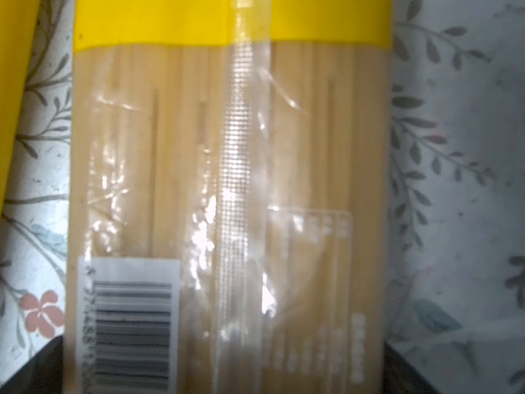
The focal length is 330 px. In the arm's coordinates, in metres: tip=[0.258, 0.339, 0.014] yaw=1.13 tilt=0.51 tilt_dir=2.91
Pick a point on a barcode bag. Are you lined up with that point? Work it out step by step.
Barcode bag: pixel (232, 36)
Spot straight below the gripper: (214, 354)
Error right in the picture ≈ 0.008 m
Error up in the picture ≈ 0.075 m
Picture right, in the arm's axes = (cos(yaw), sin(yaw)) = (cos(1.13), sin(1.13)) = (0.427, 0.904)
Picture up, in the arm's axes = (-sin(yaw), cos(yaw)) = (-0.904, 0.427)
Move = error right · picture right + error up · picture up = 0.008 · (0.427, 0.904) + 0.075 · (-0.904, 0.427) = (-0.064, 0.039) m
Goal = tip + move = (0.258, 0.339) + (-0.064, 0.039) = (0.194, 0.378) m
Length of the move = √((-0.064)² + 0.039²) = 0.075 m
Lined up (within 0.02 m)? 0.075 ≥ 0.02, so no
